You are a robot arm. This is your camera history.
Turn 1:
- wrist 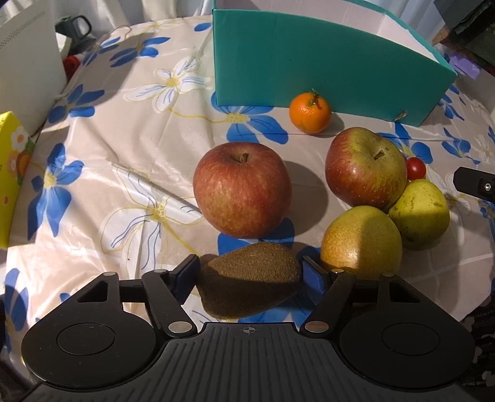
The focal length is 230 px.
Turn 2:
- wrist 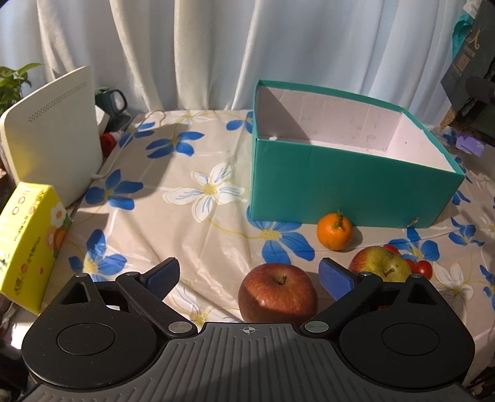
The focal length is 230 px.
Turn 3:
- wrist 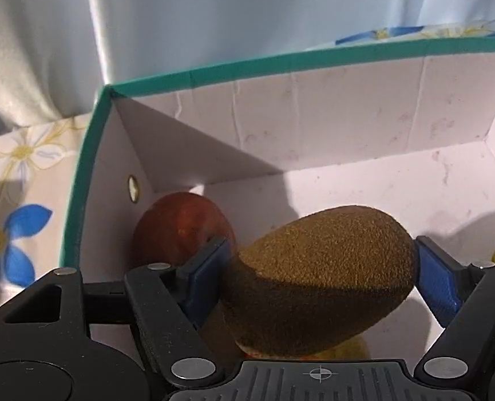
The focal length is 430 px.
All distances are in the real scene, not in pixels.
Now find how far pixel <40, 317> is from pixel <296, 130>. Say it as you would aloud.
Twenty-three centimetres.
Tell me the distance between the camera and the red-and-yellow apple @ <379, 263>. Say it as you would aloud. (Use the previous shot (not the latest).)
Eighteen centimetres.
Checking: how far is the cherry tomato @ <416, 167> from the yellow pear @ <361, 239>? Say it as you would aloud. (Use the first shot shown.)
Fourteen centimetres.
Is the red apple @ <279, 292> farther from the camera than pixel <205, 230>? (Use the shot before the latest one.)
No.
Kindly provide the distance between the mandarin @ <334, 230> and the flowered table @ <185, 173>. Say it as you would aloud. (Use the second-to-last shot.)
Twenty-two centimetres.
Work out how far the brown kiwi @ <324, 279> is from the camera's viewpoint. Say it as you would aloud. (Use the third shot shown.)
Twelve centimetres.
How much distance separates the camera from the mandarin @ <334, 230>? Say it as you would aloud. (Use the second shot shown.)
Twenty-three centimetres.
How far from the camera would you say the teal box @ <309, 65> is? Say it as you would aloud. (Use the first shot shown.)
Eighteen centimetres.
